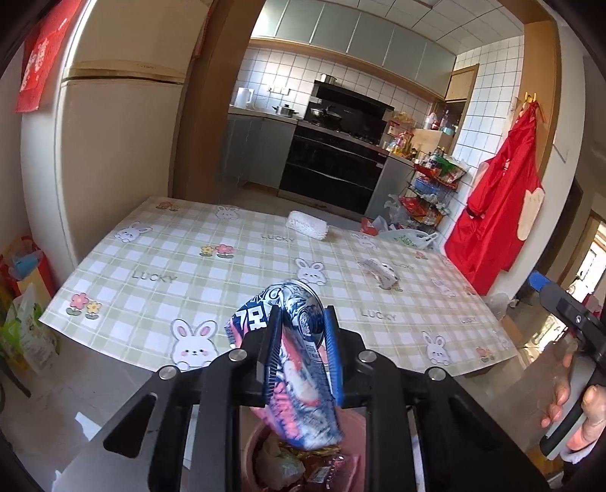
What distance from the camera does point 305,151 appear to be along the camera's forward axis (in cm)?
209.2

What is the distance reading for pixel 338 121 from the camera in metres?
2.11

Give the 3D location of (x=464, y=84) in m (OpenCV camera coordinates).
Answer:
(1.585, -1.628, 1.385)

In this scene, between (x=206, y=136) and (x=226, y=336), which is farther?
(x=206, y=136)

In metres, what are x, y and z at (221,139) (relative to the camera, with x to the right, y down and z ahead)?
(-0.395, -0.552, 1.005)

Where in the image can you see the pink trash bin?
[254, 447]

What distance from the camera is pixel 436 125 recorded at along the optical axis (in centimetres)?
178.8

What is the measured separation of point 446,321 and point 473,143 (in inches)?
64.47

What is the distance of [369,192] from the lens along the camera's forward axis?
2.24 metres

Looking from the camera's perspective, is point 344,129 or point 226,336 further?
point 344,129

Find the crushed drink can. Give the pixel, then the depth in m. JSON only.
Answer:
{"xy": [292, 363], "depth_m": 0.109}

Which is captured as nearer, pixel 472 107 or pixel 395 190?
pixel 472 107

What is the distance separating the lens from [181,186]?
84.4cm

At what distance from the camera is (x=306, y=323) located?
11.9 centimetres

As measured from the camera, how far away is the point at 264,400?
2.70 inches

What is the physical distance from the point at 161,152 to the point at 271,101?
2181 mm

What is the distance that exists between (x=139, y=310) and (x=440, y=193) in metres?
1.91

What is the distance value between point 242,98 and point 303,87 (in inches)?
28.25

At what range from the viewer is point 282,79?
216.4 cm
